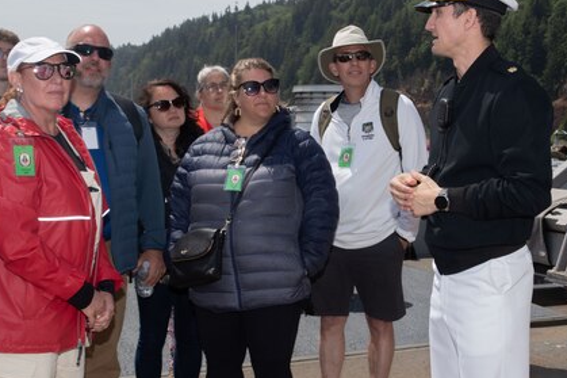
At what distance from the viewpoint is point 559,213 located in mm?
7982

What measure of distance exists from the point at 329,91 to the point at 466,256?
12710mm

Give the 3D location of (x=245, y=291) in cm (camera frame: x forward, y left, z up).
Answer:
(376, 16, -44)

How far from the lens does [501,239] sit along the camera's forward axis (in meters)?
2.80

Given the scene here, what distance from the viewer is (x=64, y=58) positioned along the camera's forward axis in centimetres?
314

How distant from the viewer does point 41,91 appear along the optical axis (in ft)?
10.1

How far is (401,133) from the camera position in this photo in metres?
4.42

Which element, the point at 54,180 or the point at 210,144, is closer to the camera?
the point at 54,180

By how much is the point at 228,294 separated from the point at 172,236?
433mm

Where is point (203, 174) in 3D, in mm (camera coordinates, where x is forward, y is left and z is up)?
(3918, 357, 67)

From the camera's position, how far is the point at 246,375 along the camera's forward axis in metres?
5.65

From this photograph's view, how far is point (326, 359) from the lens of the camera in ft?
14.8

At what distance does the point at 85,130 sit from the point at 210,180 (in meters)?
0.63

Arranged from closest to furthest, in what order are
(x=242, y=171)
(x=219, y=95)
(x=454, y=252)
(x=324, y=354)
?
(x=454, y=252)
(x=242, y=171)
(x=324, y=354)
(x=219, y=95)

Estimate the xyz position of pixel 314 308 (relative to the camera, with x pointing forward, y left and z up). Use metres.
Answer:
(4.44, -0.16, -0.61)

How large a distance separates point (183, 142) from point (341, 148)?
96cm

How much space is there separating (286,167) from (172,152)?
1.18m

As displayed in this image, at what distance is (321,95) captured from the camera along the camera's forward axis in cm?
1618

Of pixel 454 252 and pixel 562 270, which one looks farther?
pixel 562 270

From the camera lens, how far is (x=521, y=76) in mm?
2767

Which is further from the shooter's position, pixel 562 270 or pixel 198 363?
pixel 562 270

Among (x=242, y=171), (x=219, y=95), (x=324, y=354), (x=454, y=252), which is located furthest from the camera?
(x=219, y=95)

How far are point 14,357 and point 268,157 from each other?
1.43 m
